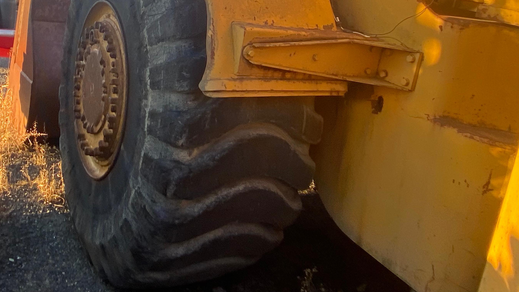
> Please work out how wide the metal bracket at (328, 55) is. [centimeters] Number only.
17.0
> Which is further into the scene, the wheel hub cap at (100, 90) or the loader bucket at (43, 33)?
loader bucket
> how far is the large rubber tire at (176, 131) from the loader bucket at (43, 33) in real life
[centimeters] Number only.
243.9
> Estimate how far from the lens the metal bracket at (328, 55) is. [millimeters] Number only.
2271
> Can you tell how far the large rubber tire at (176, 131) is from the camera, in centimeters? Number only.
224.3
